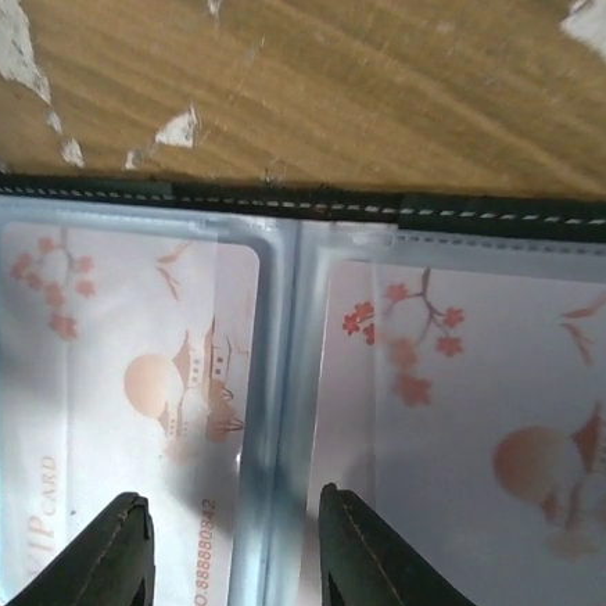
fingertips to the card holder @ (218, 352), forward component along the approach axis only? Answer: 1.8 centimetres
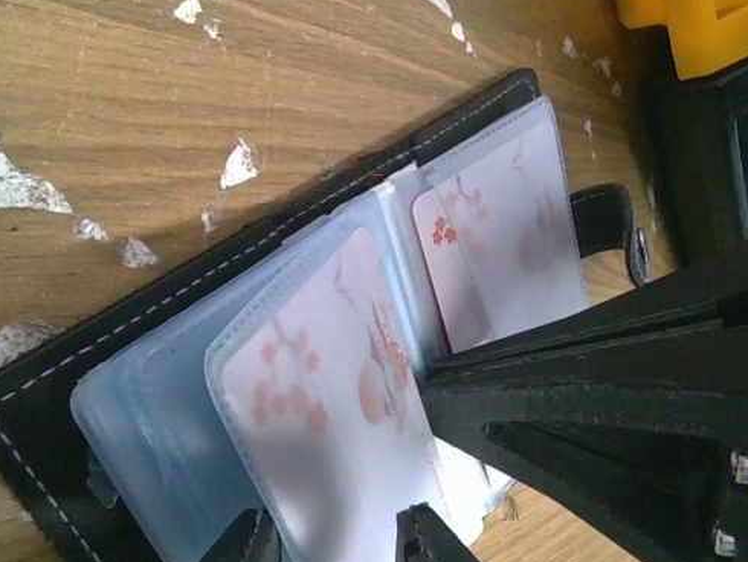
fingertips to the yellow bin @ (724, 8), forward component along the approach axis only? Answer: 11.7 centimetres
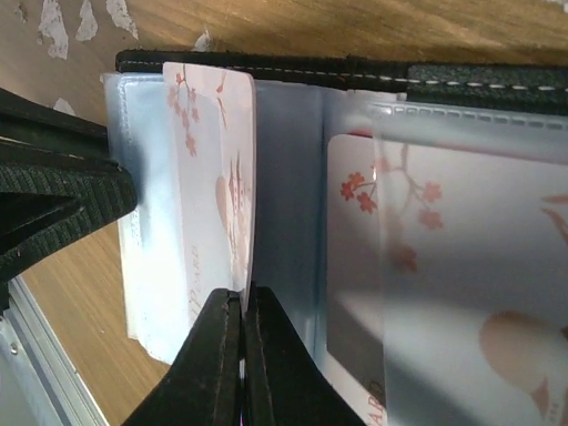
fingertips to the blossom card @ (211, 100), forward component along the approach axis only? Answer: 2.0 centimetres
